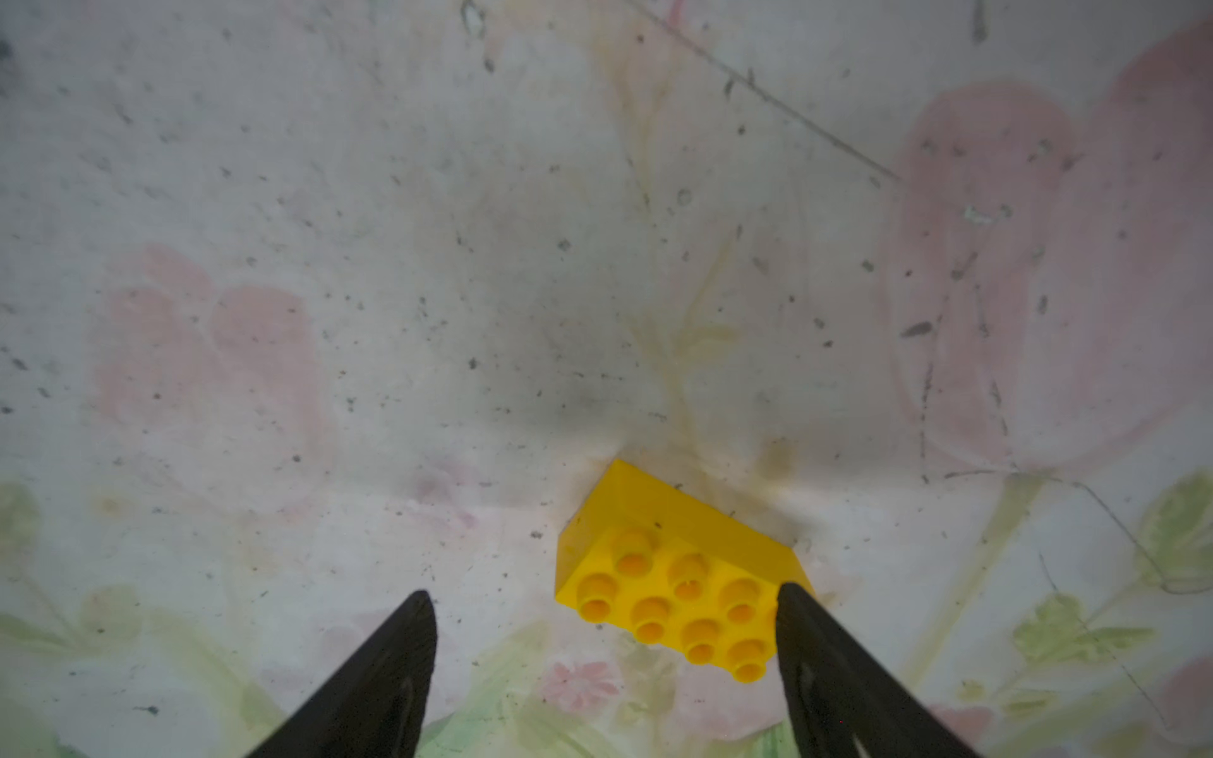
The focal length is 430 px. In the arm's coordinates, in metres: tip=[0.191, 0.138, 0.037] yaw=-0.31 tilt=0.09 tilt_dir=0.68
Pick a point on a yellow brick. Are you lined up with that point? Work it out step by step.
Yellow brick: at (663, 570)
Spot straight below the gripper: (602, 581)
Offset right in the image ≈ 0.015 m
Offset up in the image ≈ 0.002 m
Image right, in the arm's axes = (cos(yaw), sin(yaw)) = (cos(-0.31), sin(-0.31)) = (0.952, -0.305)
Image up, in the arm's axes = (-sin(yaw), cos(yaw)) = (0.305, 0.952)
Move = offset right * image right + offset up * image up = 0.015 * (0.952, -0.305) + 0.002 * (0.305, 0.952) = (0.015, -0.003) m
New position = tip + move = (0.191, 0.138) + (0.015, -0.003) = (0.206, 0.135) m
Length of the move = sqrt(0.015^2 + (-0.003)^2) = 0.015 m
Lined up (within 0.02 m)? 0.015 < 0.02, so yes
